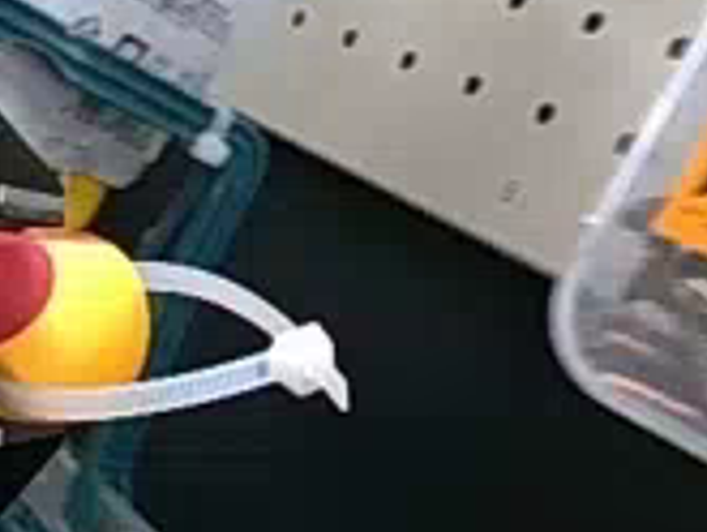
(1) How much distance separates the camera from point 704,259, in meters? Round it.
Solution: 0.12 m
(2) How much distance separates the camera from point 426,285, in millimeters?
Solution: 284 mm
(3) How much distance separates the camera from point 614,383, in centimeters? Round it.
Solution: 13 cm
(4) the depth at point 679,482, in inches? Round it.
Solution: 9 in
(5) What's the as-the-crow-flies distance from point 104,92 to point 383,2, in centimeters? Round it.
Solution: 12 cm
